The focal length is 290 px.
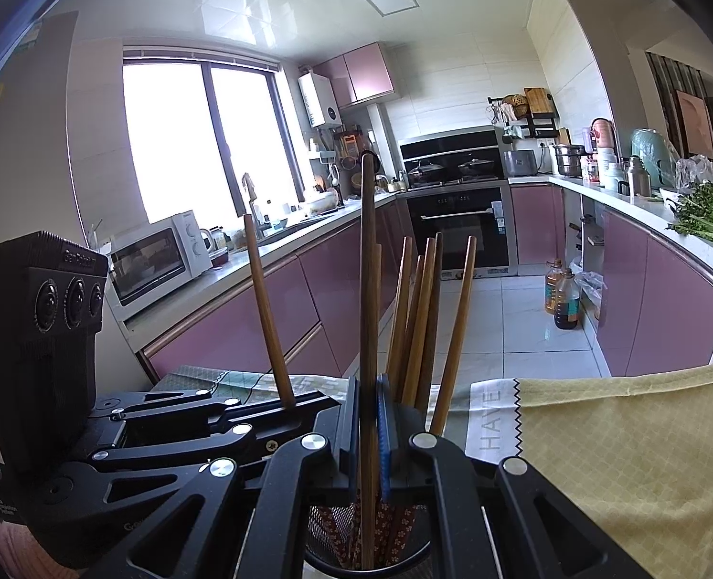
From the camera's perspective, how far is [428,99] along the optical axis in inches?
89.41

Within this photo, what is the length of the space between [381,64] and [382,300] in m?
2.093

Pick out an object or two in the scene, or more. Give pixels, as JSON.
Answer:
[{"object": "black mesh holder", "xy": [370, 575]}, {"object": "yellow cloth", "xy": [625, 451]}]

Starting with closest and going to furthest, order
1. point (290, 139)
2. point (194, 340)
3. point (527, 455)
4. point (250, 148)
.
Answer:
point (527, 455)
point (194, 340)
point (250, 148)
point (290, 139)

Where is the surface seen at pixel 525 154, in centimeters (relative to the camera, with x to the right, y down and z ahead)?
(127.9, -106.7, 181.4)

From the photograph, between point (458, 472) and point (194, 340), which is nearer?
point (458, 472)

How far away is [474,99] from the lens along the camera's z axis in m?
2.093

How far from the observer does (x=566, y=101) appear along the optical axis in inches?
57.62

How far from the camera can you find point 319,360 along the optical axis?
1242 millimetres

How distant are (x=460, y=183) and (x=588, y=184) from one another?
107.3cm

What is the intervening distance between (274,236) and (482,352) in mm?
1306

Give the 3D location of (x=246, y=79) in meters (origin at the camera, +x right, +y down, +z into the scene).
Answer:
(-0.877, -1.685, 1.772)

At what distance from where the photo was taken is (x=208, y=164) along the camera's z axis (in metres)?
1.527

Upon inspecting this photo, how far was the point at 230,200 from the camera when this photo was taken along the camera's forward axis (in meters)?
1.685

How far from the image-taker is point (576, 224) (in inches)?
54.21

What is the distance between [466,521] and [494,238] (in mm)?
2343

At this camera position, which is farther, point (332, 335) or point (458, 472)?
point (332, 335)

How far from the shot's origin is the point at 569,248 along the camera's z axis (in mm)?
1551
